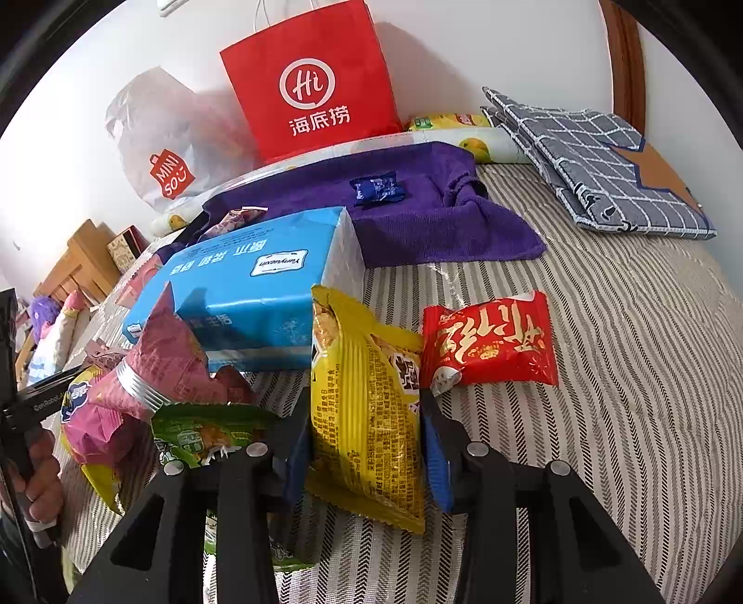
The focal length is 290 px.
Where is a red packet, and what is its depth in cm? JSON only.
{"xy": [492, 344], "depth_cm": 11.8}
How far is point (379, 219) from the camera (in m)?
0.181
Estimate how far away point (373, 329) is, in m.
0.104
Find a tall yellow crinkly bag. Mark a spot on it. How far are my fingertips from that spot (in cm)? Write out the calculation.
Where the fingertips would meet: pixel (369, 402), depth: about 12.9 cm
Tall yellow crinkly bag: pixel (367, 409), depth: about 8.8 cm
Forward = object depth - fingertip depth = 8.8 - 12.9 = -4.1 cm
Right of the fingertips: about -0.1 cm
Down from the fingertips: about -0.9 cm
Distance = sqrt(forward^2 + right^2 + down^2) = sqrt((-4.1)^2 + (-0.1)^2 + (-0.9)^2) = 4.2 cm
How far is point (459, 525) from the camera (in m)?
0.089
